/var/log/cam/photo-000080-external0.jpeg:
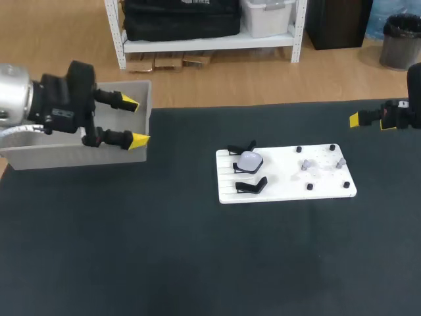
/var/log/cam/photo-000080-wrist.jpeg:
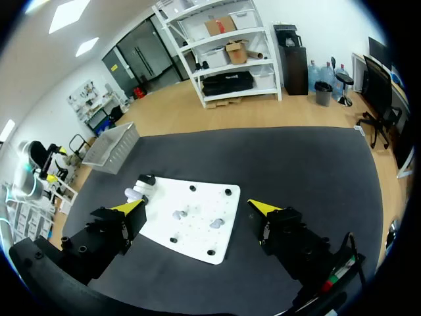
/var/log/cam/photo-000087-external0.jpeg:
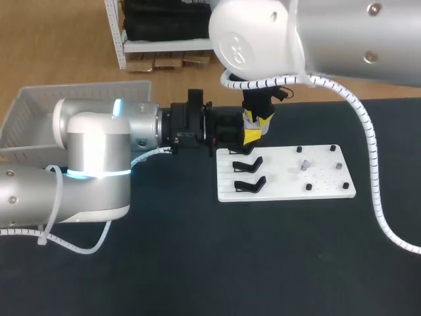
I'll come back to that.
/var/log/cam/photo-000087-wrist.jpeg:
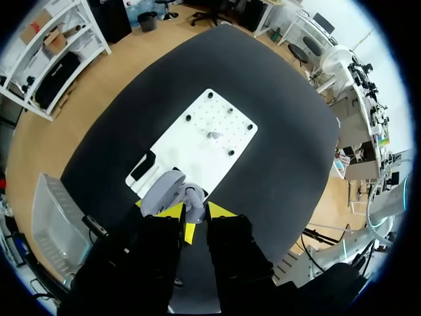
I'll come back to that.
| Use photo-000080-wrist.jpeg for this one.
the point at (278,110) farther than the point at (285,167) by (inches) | 48.4 |
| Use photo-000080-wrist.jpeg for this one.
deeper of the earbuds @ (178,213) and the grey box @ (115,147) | grey box |
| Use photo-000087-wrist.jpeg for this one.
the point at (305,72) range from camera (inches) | 55.9 |
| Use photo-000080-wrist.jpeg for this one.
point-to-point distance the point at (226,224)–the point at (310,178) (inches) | 7.6 |
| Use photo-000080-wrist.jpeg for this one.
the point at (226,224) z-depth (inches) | 9.0 |
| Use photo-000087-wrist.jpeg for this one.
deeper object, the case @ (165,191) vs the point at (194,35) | point at (194,35) |
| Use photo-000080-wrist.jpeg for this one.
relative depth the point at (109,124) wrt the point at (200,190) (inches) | 114.4 |
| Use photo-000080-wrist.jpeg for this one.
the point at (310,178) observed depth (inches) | 8.5 |
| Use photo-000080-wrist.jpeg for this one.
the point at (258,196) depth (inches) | 9.7 |
